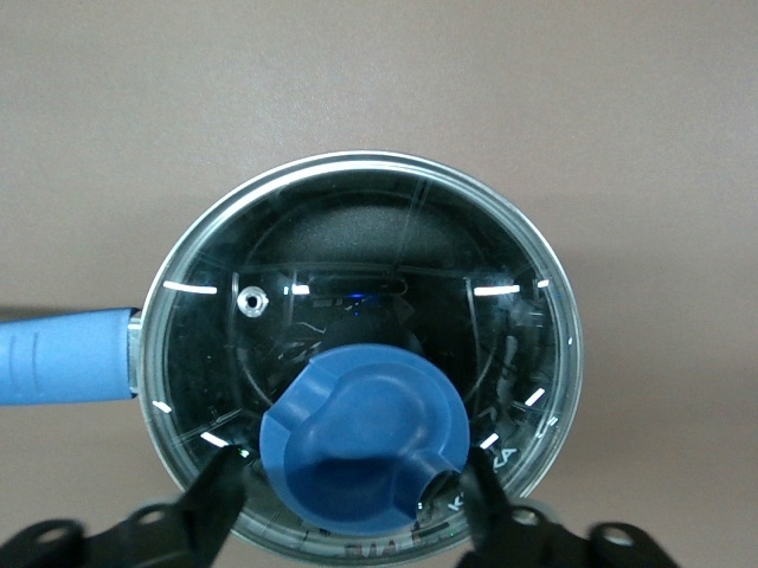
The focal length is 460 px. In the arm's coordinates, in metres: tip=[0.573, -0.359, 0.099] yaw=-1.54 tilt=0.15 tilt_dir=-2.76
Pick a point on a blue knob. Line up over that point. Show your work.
Blue knob: at (361, 439)
Where the gripper would land: (353, 462)
Offset right in the image ≈ 0.003 m
Offset up in the image ≈ 0.024 m
Image right, in the arm's axes = (cos(yaw), sin(yaw)) = (cos(-1.54), sin(-1.54)) = (0.031, -1.000)
Image up, in the arm's axes = (-sin(yaw), cos(yaw)) = (1.000, 0.031)
Move = offset right · image right + offset up · image up = 0.003 · (0.031, -1.000) + 0.024 · (1.000, 0.031) = (0.024, -0.002) m
Goal = tip + move = (0.573, -0.359) + (0.024, -0.002) = (0.597, -0.361) m
Distance to move = √(0.024² + (-0.002)²) = 0.024 m
Already lined up (within 0.02 m)? 0.024 ≥ 0.02, so no
